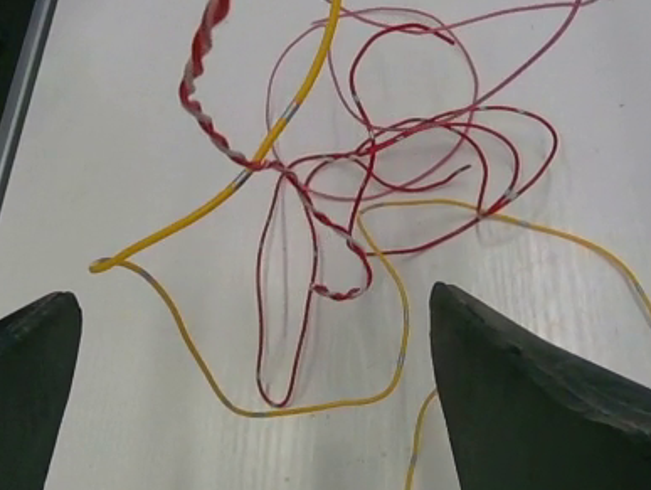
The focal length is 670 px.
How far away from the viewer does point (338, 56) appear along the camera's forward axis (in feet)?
1.00

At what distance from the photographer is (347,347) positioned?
0.25 metres

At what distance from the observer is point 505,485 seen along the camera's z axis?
104 mm

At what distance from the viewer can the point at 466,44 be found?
29.1 cm

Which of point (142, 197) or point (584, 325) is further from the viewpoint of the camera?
point (142, 197)

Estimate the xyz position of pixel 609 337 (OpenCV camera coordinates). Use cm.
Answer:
(9.5, 3.1, 23.0)

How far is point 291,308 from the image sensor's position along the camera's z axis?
10.22 inches

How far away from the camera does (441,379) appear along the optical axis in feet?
0.47

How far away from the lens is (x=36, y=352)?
117mm

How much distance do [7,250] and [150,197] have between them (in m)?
0.07

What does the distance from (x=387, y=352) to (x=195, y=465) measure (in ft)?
0.27

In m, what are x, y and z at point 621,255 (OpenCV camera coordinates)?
(0.103, 0.003, 0.241)

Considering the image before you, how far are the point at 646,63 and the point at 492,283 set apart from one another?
111 mm

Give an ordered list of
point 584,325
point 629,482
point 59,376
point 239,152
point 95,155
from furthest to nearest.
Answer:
point 95,155 → point 239,152 → point 584,325 → point 59,376 → point 629,482

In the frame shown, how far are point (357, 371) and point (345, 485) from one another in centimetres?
3.9

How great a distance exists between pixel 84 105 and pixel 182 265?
113mm

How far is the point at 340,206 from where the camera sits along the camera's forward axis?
0.27 metres

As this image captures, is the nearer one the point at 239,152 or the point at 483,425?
the point at 483,425

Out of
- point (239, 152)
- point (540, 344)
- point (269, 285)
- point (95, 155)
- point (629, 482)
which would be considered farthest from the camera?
point (95, 155)

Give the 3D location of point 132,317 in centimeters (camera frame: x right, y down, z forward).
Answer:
(-8.1, 3.0, 27.4)

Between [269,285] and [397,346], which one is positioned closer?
[397,346]

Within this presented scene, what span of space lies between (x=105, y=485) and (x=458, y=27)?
0.785 feet

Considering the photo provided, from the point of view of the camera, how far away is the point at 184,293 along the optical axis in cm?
27.3
